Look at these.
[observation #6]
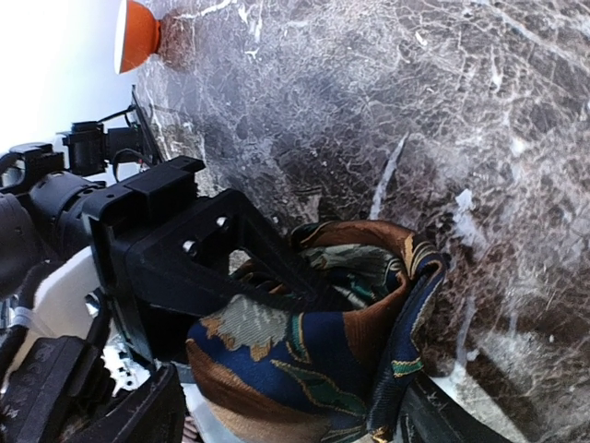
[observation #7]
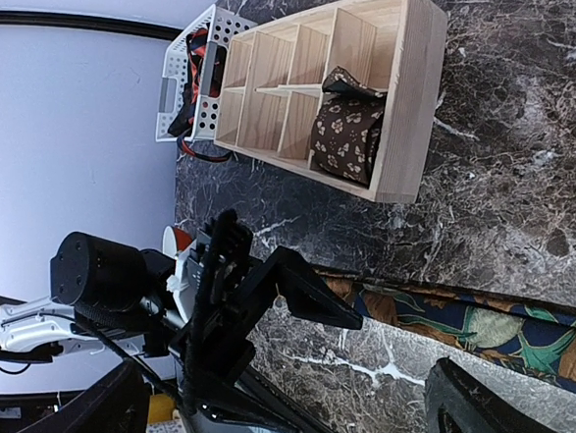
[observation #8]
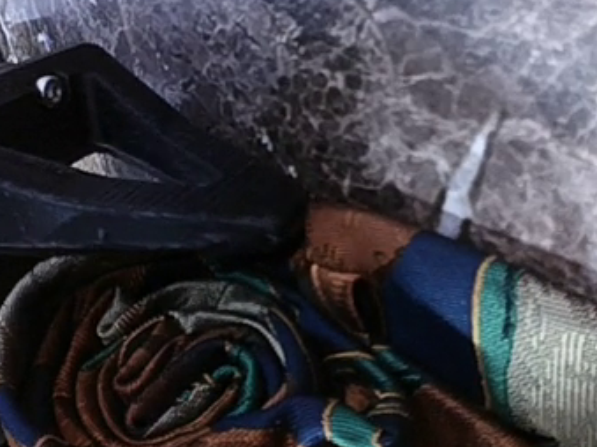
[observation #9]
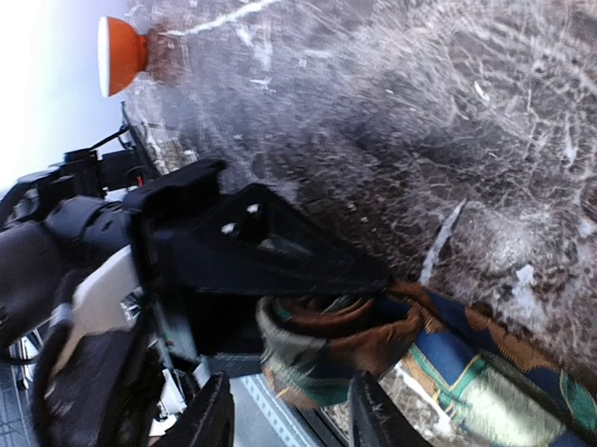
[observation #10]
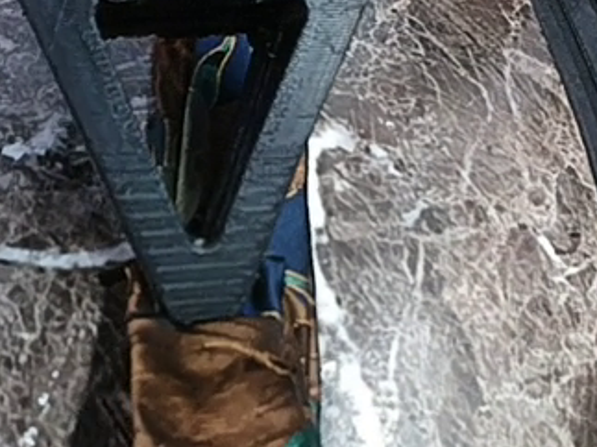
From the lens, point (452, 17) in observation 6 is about 7.8 cm away.
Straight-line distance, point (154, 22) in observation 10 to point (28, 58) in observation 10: 8.1 cm.
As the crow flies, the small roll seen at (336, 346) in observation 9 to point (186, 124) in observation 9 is 24.8 cm.
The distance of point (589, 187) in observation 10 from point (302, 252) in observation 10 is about 11.8 cm.
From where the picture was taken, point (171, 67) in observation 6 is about 33.0 cm away.
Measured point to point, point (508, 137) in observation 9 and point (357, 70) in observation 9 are 6.3 cm apart.
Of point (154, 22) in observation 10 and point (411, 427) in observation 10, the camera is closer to point (154, 22) in observation 10.
